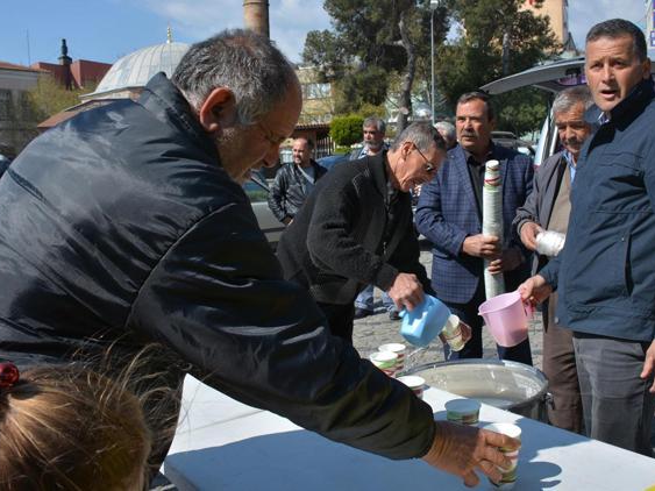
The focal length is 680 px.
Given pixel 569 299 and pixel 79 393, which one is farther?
pixel 569 299

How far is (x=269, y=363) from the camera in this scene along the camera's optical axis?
126cm

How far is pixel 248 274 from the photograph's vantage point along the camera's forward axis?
1268 millimetres

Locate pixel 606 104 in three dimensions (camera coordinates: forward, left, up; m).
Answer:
(2.29, -0.96, 0.48)

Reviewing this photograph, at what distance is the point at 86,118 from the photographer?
1.45 metres

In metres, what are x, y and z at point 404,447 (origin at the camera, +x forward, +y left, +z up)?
(1.42, -0.16, -0.42)

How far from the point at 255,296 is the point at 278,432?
1007mm

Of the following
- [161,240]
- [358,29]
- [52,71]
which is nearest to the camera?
[161,240]

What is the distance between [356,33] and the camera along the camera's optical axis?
37.2m

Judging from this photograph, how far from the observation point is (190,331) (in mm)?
1226

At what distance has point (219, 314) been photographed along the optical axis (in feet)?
4.06

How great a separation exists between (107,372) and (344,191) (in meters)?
1.87

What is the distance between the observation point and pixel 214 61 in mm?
1453

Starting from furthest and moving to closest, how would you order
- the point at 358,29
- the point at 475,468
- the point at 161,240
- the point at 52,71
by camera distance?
the point at 52,71
the point at 358,29
the point at 475,468
the point at 161,240

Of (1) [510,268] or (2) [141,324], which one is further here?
(1) [510,268]

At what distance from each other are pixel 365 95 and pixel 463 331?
114ft

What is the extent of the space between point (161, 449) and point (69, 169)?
607 mm

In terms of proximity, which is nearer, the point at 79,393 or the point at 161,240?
the point at 79,393

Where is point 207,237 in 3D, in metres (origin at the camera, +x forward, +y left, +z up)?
(1.22, 0.21, 0.01)

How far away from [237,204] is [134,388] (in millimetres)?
390

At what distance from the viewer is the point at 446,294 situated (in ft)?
12.2

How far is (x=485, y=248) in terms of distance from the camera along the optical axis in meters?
3.42

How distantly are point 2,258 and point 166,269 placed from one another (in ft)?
1.12
